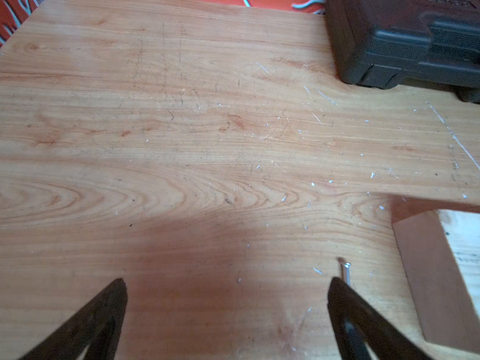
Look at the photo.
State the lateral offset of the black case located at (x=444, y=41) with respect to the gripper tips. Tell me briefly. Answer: Around 25.1cm to the right.
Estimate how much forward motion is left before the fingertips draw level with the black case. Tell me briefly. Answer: 21.0cm along the approach axis.
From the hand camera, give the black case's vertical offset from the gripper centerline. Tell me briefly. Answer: Approximately 11.1cm up.
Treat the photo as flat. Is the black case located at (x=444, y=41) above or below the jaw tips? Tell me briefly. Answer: In the photo, the black case located at (x=444, y=41) is above the jaw tips.
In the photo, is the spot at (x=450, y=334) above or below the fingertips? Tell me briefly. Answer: The spot at (x=450, y=334) appears below the fingertips in the photo.
